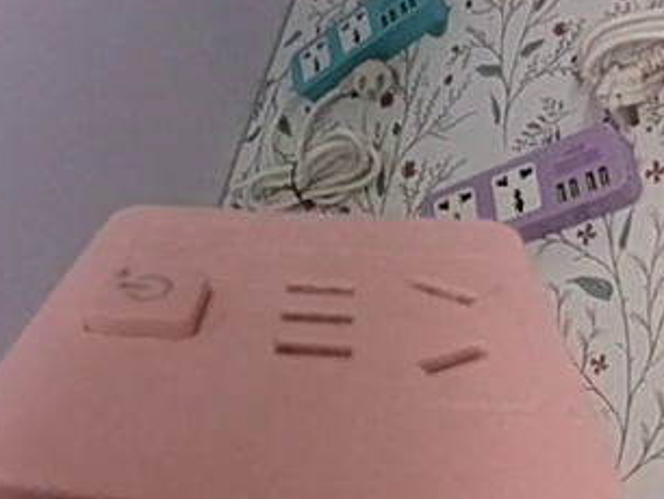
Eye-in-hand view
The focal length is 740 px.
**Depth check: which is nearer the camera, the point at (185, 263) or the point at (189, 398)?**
The point at (189, 398).

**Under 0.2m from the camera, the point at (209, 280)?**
Yes.

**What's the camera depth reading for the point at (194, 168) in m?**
About 0.73m.

